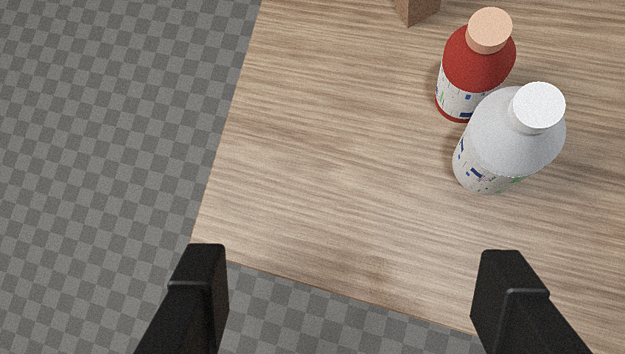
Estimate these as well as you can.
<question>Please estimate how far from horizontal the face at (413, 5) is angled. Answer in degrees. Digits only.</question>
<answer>90</answer>
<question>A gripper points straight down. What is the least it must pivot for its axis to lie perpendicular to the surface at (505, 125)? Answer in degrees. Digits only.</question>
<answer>60</answer>
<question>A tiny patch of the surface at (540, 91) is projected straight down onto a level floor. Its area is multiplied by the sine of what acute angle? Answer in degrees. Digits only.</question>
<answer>90</answer>
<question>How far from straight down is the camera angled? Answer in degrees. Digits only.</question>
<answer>15</answer>
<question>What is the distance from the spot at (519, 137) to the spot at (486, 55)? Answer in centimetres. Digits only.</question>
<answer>7.4</answer>
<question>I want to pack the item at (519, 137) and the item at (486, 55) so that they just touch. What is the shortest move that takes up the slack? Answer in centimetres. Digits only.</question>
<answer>1.1</answer>
